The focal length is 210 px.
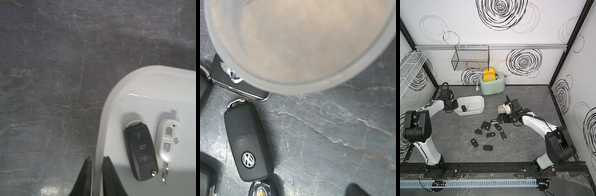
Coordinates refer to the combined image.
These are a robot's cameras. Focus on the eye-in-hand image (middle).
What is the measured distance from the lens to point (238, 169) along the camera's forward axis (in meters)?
0.190

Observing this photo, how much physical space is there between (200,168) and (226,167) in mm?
25

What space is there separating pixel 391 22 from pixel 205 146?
8.14 inches

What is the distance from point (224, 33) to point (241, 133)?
128mm

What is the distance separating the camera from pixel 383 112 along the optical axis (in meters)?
0.179

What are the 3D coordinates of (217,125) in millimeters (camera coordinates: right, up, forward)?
(-84, -27, 209)

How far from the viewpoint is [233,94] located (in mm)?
204

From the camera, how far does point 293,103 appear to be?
0.629 feet

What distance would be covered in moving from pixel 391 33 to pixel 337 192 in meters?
0.154

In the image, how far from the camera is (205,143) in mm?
213

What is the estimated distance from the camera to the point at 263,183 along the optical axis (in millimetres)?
192

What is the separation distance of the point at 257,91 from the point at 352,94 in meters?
0.076

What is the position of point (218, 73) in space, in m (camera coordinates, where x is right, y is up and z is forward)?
(-0.076, 0.022, 0.188)

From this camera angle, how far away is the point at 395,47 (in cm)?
17.4

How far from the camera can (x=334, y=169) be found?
7.42 inches

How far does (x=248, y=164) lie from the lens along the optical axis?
0.186 m

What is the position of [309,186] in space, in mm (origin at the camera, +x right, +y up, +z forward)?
(6, -69, 194)

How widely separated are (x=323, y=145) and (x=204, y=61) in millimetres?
140
